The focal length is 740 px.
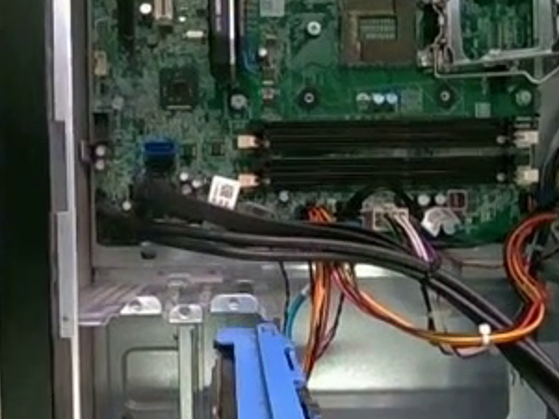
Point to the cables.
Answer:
[281,243]

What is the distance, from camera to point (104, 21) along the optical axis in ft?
1.314

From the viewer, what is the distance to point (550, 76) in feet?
1.284

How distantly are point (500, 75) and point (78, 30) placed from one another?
0.745ft

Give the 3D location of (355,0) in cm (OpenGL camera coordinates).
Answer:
(4.1, 11.4, -40.9)

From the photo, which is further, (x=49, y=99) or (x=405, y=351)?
(x=405, y=351)

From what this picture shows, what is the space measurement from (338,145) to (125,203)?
0.393ft

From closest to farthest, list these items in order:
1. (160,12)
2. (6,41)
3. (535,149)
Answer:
(6,41), (160,12), (535,149)

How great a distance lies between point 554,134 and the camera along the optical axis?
424 millimetres

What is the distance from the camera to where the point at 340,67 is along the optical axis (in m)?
0.408

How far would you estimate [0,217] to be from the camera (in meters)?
0.244

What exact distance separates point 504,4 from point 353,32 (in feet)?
0.276

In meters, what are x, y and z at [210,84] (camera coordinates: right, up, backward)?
(-0.038, 0.069, -0.404)

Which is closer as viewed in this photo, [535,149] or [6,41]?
[6,41]

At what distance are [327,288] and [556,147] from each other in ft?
0.507

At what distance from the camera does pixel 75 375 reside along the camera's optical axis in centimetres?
25.3

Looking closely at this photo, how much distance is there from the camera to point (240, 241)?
0.335 metres

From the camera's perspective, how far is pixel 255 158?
0.389 m
